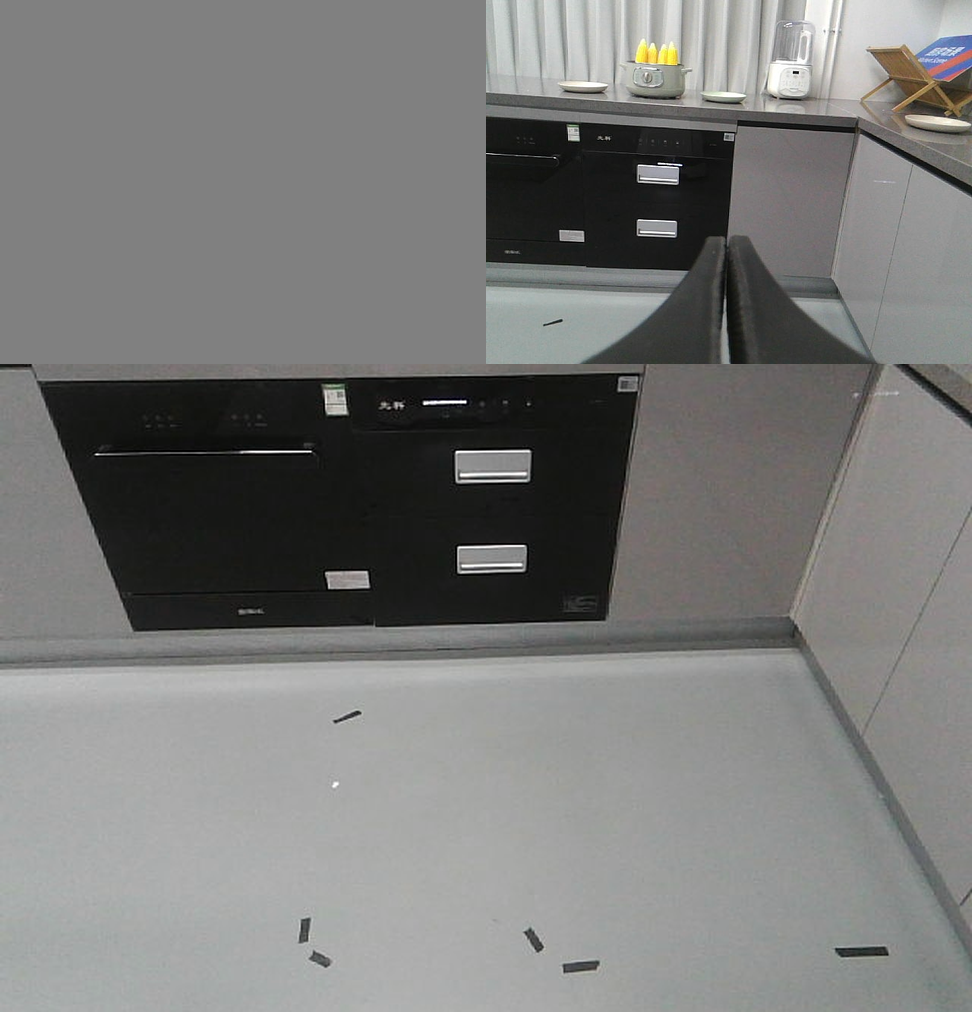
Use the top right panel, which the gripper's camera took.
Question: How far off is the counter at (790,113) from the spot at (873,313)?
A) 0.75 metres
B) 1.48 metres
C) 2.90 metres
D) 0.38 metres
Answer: A

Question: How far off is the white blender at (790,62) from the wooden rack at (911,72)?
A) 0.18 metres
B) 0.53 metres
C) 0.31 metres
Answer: B

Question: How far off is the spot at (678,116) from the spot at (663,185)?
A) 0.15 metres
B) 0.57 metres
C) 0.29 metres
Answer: C

